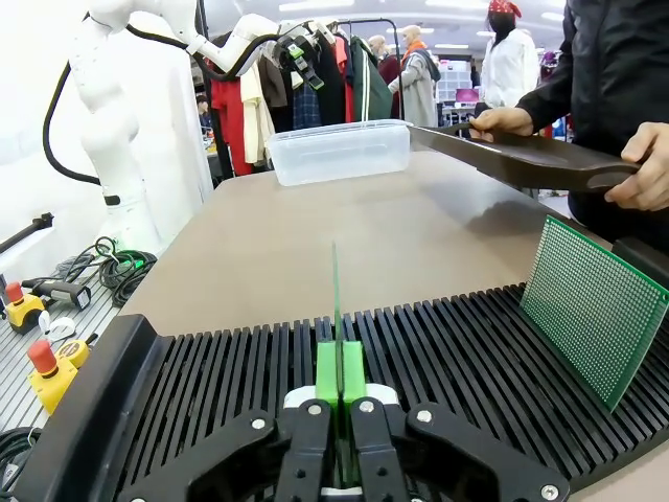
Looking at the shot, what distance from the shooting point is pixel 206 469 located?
0.079 meters

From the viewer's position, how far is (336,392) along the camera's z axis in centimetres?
11.7

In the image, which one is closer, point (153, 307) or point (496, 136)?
point (153, 307)

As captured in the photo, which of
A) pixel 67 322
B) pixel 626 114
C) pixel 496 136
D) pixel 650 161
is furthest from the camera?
pixel 496 136

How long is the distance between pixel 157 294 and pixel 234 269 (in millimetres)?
95

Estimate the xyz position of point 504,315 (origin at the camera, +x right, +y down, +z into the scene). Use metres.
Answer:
(0.125, 0.041, 0.258)

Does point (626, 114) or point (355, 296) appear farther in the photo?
point (626, 114)

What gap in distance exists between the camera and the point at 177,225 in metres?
1.913

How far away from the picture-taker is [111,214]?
81.2 centimetres

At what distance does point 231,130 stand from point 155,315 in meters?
1.865

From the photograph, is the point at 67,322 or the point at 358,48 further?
the point at 358,48

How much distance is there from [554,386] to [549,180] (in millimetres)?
236

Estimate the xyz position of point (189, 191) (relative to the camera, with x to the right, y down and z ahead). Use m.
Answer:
(-0.789, -0.370, 1.924)

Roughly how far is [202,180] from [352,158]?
162.6 cm

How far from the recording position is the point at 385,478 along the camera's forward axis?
7.7 cm

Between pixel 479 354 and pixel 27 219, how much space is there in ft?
8.185

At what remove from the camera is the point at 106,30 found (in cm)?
67.1

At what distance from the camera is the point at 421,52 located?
2.798m

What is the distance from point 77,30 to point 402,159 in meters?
0.847

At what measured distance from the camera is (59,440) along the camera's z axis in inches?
5.91

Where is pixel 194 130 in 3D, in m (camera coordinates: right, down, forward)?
(-0.840, -0.777, 2.066)

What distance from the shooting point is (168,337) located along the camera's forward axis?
0.280m

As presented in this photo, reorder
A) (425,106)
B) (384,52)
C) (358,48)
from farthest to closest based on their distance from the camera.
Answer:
(384,52) > (425,106) > (358,48)
